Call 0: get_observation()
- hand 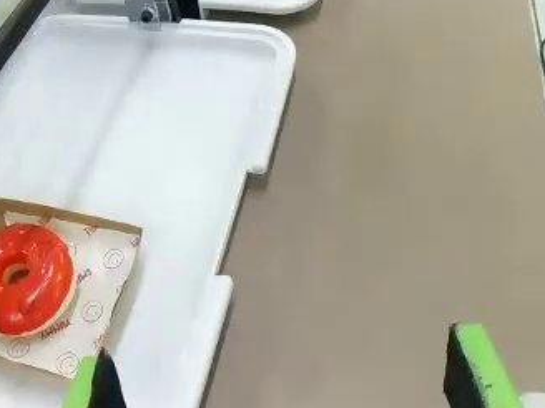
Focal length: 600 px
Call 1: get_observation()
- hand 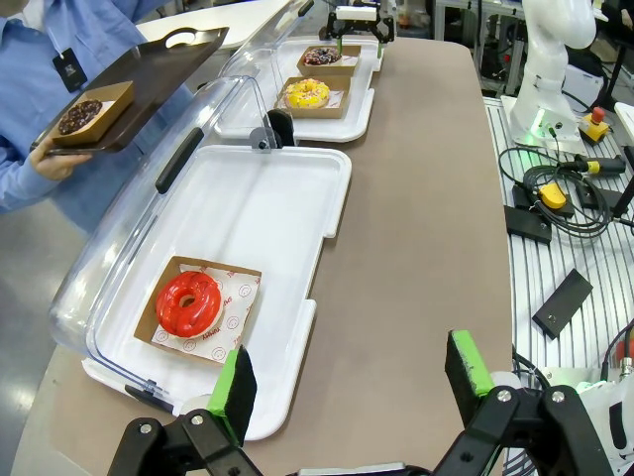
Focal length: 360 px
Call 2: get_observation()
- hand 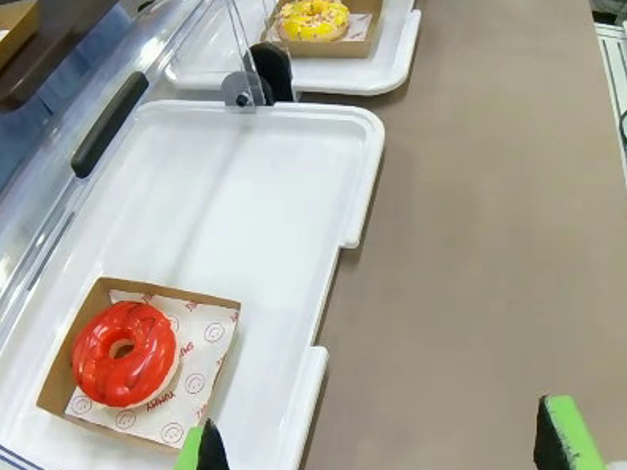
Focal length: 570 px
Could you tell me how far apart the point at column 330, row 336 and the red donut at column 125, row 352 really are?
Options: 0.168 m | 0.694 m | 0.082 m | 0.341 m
0.168 m
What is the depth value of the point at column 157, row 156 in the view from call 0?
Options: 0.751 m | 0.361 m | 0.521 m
0.521 m
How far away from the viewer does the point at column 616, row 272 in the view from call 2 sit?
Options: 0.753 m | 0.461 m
0.461 m
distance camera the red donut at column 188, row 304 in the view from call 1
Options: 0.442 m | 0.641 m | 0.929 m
0.442 m
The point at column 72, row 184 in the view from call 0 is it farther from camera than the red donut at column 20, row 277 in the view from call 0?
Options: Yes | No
Yes
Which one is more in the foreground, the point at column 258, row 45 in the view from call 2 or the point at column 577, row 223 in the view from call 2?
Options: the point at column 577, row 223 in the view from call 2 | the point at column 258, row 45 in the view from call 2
the point at column 577, row 223 in the view from call 2
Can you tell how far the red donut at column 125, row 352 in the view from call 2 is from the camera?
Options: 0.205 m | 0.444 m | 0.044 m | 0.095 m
0.444 m
